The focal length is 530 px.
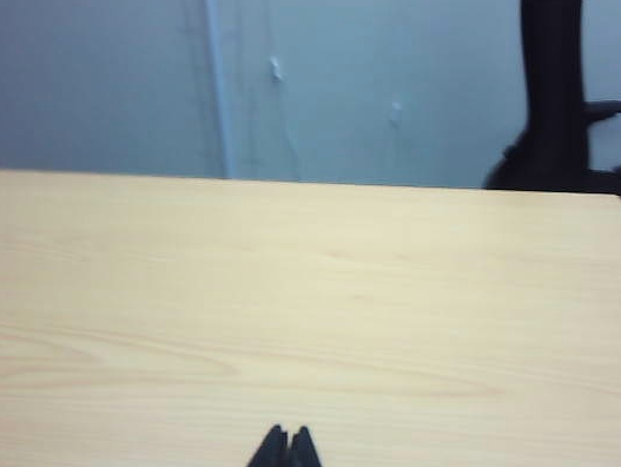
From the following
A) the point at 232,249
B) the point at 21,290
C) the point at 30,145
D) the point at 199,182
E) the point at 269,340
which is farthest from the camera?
the point at 30,145

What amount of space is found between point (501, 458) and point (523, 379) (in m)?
0.086

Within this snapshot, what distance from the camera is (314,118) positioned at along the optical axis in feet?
5.536

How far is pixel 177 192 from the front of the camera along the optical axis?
754 millimetres

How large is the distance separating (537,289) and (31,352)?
1.520 ft

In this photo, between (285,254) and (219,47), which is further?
(219,47)

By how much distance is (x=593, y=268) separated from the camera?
1.854ft

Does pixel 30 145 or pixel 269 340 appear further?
pixel 30 145

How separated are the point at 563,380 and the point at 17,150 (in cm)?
181.2

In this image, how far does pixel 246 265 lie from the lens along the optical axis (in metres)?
0.572

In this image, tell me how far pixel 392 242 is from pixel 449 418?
0.273 m

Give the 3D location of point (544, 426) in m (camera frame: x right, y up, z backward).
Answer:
(0.165, -0.136, -0.369)

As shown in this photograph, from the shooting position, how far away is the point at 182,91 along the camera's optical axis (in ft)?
5.508

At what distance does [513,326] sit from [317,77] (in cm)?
129.7

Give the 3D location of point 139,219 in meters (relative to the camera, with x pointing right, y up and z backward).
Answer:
(-0.210, 0.017, -0.676)

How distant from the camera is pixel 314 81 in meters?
1.640

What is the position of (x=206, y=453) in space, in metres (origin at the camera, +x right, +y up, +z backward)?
(-0.068, -0.144, -0.355)

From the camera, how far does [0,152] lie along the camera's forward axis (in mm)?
1777

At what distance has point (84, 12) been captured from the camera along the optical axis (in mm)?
1593

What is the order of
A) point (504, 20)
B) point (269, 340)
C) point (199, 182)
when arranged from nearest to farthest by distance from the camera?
point (269, 340) → point (199, 182) → point (504, 20)

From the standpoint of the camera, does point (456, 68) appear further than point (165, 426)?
Yes

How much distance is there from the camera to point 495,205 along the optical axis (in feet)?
2.339

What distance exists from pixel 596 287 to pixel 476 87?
1228 mm
